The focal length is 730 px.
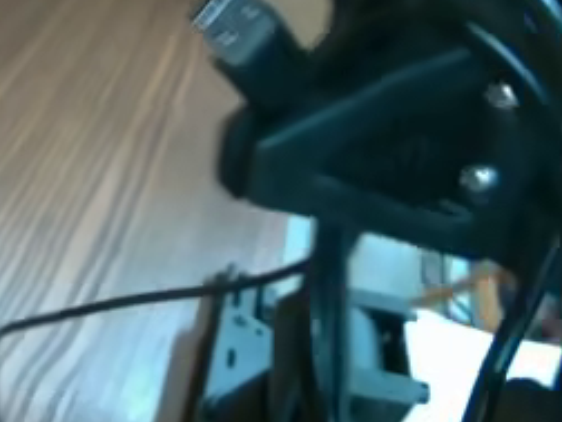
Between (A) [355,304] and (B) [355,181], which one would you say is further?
(A) [355,304]

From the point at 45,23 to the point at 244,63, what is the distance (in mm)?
539

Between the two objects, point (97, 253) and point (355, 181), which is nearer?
point (355, 181)

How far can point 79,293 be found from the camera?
0.494m

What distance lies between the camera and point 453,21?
0.514 feet

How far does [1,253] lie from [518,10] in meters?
0.403

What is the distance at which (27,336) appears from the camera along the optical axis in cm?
44.9

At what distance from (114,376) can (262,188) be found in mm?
362

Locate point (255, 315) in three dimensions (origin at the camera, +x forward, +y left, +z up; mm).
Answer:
(560, 22, -79)

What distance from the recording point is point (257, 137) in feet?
0.484

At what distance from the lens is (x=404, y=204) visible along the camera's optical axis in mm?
176

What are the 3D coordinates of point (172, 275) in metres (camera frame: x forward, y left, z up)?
(0.562, 0.085, -0.050)

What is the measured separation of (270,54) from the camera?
0.496 feet

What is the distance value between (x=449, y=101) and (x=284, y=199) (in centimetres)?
4.3

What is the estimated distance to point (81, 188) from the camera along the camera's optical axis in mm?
547

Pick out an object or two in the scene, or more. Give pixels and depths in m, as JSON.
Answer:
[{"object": "silver USB plug", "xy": [235, 16], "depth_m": 0.147}]

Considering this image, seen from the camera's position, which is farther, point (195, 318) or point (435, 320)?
point (195, 318)

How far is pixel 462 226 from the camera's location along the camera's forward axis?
183mm
